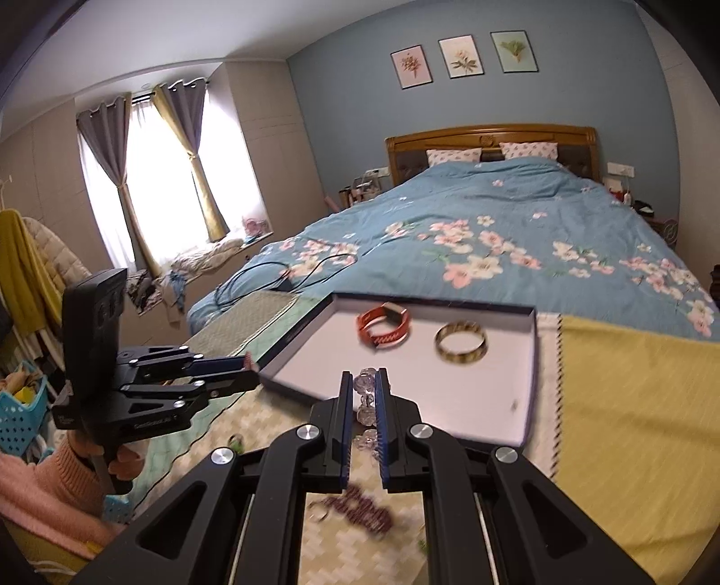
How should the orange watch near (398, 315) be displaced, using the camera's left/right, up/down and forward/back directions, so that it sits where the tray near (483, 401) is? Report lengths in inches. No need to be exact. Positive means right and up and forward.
3, -3, -5

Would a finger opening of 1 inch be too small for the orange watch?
yes

